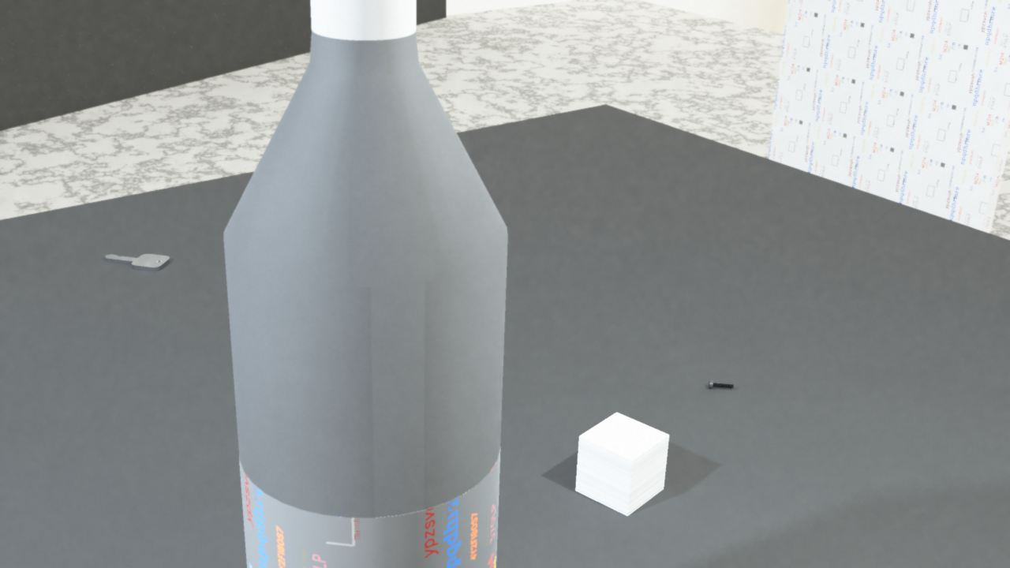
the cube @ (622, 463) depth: 61.5 centimeters
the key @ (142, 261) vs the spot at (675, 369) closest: the spot at (675, 369)
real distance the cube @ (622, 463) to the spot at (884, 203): 59.0 centimeters
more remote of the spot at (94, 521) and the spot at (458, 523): the spot at (94, 521)
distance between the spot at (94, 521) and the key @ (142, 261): 34.0 centimeters
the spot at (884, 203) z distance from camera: 109.6 centimeters
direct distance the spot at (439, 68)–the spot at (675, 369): 432.2 centimeters
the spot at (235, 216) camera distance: 34.9 centimeters
